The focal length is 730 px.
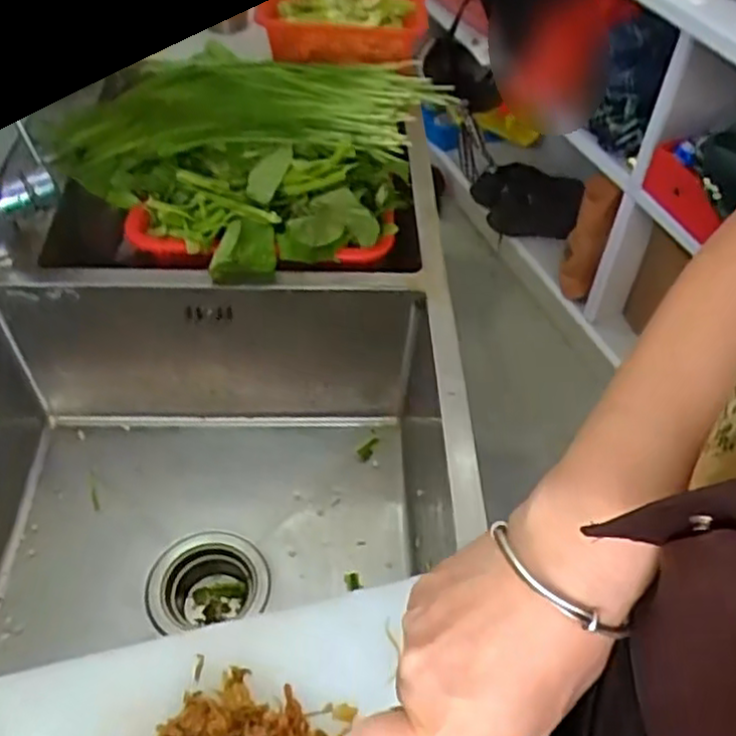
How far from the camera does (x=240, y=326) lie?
0.653 meters

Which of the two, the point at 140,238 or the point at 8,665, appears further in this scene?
the point at 140,238

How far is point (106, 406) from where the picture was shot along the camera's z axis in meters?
0.701

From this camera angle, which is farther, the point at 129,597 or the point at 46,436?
the point at 46,436

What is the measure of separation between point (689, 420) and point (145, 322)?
0.477 meters

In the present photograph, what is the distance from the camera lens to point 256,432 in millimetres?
729

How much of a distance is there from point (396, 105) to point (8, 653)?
0.545m

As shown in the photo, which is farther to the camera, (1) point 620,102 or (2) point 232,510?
(1) point 620,102

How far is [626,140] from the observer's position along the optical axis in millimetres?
1202

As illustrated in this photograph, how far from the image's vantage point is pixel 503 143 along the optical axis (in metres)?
1.351

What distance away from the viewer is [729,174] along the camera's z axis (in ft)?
3.507

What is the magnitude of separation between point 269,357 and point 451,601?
430 millimetres

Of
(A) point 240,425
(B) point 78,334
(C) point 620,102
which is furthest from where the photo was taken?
(C) point 620,102

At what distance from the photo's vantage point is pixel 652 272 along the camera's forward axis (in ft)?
4.987

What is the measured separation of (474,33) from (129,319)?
73.1cm

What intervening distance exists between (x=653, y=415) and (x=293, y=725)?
25.3 centimetres

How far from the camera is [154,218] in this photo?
2.173ft

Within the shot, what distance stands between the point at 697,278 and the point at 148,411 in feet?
1.776

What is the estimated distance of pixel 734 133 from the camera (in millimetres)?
1136

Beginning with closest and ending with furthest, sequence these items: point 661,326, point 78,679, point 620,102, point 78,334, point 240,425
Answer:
point 661,326 < point 78,679 < point 78,334 < point 240,425 < point 620,102

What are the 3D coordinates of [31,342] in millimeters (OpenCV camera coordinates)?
(-298, -23, 644)

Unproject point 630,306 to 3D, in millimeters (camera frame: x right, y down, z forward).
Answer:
(561, -132, 1548)

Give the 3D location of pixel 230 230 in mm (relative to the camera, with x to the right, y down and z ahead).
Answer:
(-117, -117, 618)
